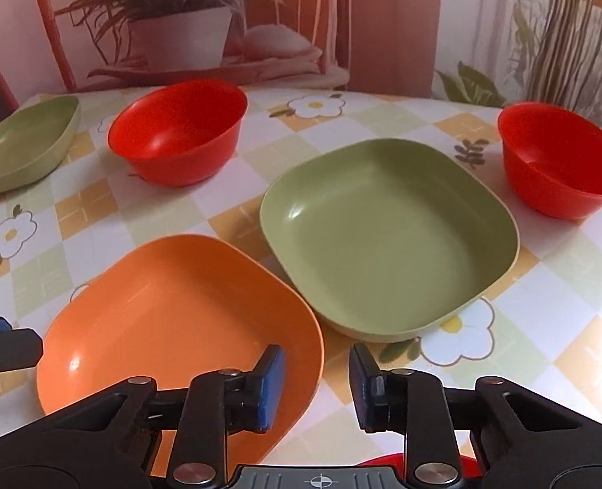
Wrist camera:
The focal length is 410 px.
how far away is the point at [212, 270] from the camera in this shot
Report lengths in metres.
Measured from the camera, the point at [212, 270] is 0.25 metres away.
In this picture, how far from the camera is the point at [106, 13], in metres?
The point at [106, 13] sits 0.45 metres from the camera.
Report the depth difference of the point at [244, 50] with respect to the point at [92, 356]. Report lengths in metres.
The range offset of the point at [244, 50] beyond the point at [92, 356] is 0.28 metres.
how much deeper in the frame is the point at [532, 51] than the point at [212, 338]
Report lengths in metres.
Depth-wise, the point at [532, 51] exceeds the point at [212, 338] by 0.21 metres.
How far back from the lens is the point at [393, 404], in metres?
The point at [393, 404] is at a depth of 0.09 metres.
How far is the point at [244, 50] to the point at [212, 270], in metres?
In the real scene, the point at [244, 50] and the point at [212, 270] are separated by 0.37 metres, point to point.
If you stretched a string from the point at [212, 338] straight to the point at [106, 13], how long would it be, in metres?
The point at [212, 338] and the point at [106, 13] are 0.47 metres apart.
